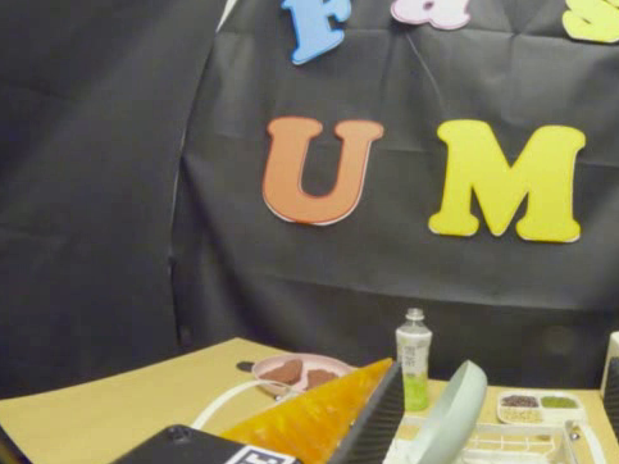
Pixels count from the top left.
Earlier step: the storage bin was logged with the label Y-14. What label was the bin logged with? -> The bin was logged with the label Y-14.
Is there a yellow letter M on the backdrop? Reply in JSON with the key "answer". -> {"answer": "yes"}
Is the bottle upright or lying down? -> Upright
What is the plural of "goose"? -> Geese
What's the 3D distance point x=378, y=321 to the small bottle at pixel x=413, y=358 in mm? -> About 288mm
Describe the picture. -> A wooden table holds a pink dish with brown pieces, a bottle, a pale green dish and a sectioned tray, in front of a black backdrop with big colourful letters.
Measure the straight-line distance from the little tray at pixel x=538, y=405 to the pink dish at pixel x=299, y=369. [mm] -> About 487mm
